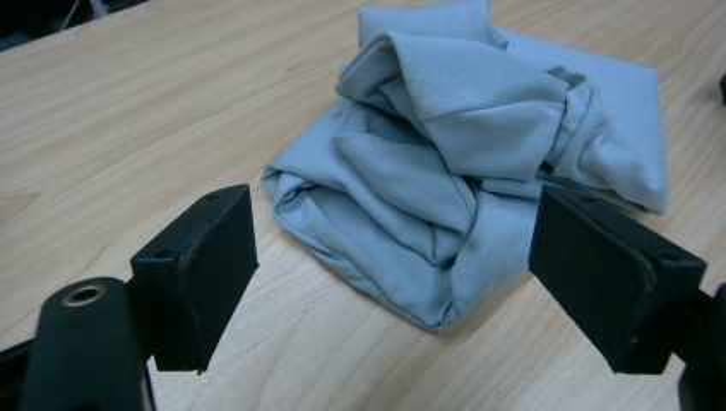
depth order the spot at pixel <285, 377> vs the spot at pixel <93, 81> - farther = The spot at pixel <93, 81>.
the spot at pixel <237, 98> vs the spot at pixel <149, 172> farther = The spot at pixel <237, 98>.
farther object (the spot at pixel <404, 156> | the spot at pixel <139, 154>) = The spot at pixel <139, 154>.
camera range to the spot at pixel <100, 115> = 0.253 meters.
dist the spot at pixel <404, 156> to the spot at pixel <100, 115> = 0.217 meters.
